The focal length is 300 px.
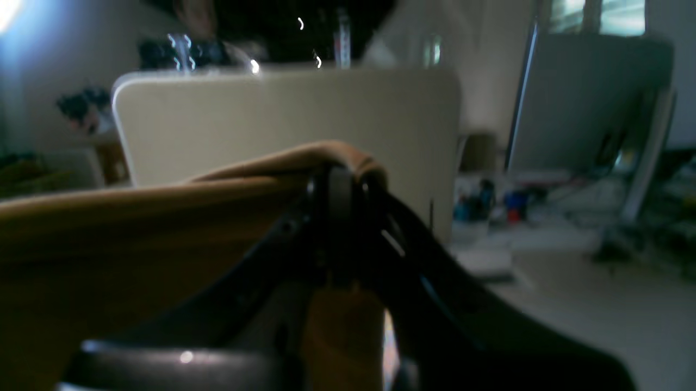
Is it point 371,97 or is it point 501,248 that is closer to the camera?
point 371,97

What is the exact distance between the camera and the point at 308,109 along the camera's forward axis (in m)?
0.525

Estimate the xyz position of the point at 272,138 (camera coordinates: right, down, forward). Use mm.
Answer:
(-136, -103, 535)

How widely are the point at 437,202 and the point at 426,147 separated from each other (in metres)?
0.121

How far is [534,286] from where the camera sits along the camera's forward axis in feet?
1.979

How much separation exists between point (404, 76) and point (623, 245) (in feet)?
2.292

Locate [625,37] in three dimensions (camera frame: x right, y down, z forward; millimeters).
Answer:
(660, -378, 698)

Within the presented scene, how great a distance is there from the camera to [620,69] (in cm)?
72.3

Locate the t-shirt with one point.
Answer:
(136, 228)

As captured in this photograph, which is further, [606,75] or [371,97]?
[606,75]

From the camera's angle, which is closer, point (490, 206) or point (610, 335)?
point (610, 335)

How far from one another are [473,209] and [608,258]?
33.6 cm

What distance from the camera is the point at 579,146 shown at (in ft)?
2.605

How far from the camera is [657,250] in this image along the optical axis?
0.701 metres

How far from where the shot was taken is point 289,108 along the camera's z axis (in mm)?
521

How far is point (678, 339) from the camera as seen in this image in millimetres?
468

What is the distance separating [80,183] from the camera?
1.471m

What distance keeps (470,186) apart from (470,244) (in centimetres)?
28.2
